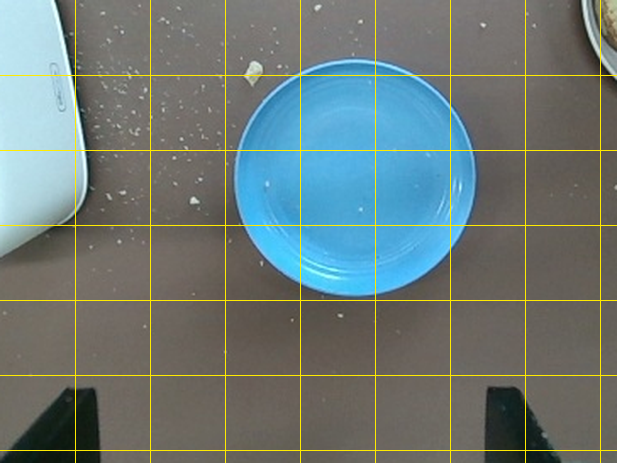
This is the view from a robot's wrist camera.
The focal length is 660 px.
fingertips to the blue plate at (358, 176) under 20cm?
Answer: no
